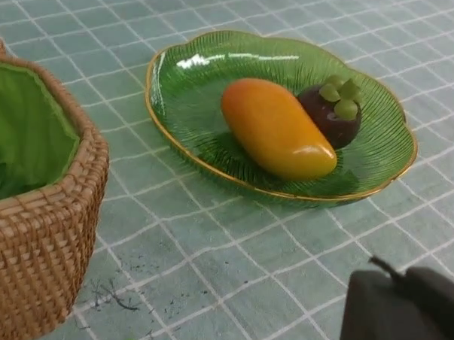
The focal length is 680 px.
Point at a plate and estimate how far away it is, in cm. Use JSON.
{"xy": [191, 70], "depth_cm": 67.5}
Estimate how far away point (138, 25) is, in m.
0.771
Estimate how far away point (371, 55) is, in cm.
79.2
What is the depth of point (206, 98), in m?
0.663
